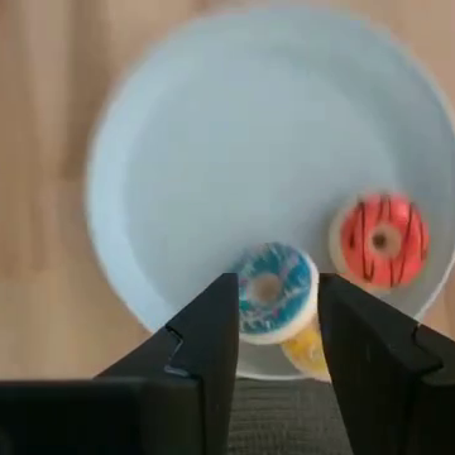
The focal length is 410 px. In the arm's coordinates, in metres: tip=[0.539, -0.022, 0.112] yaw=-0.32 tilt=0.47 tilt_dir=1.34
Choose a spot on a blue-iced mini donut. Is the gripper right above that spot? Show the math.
Blue-iced mini donut: at (274, 290)
Where the gripper would land: (279, 286)
Error right in the image: about -0.003 m
Error up in the image: about -0.002 m
Image right, in the arm's axes = (cos(yaw), sin(yaw)) = (cos(-0.32), sin(-0.32)) = (0.949, -0.315)
Image up, in the arm's axes = (-sin(yaw), cos(yaw)) = (0.315, 0.949)
Move = error right * image right + error up * image up = -0.003 * (0.949, -0.315) + (-0.002) * (0.315, 0.949) = (-0.003, -0.001) m
Target = tip + move = (0.539, -0.022) + (-0.003, -0.001) = (0.536, -0.023) m
Distance to move = sqrt((-0.003)^2 + (-0.001)^2) = 0.003 m
Lined up (within 0.02 m)? 0.003 < 0.02, so yes
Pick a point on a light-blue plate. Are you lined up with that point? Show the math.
Light-blue plate: at (223, 151)
Where the gripper would land: (279, 286)
Error right in the image: about -0.030 m
Error up in the image: about 0.070 m
Image right, in the arm's axes = (cos(yaw), sin(yaw)) = (cos(-0.32), sin(-0.32)) = (0.949, -0.315)
Image up, in the arm's axes = (-sin(yaw), cos(yaw)) = (0.315, 0.949)
Move = error right * image right + error up * image up = -0.030 * (0.949, -0.315) + 0.070 * (0.315, 0.949) = (-0.006, 0.076) m
Target = tip + move = (0.539, -0.022) + (-0.006, 0.076) = (0.533, 0.054) m
Distance to move = sqrt((-0.006)^2 + 0.076^2) = 0.076 m
Lined up (within 0.02 m)? 0.076 >= 0.02, so no
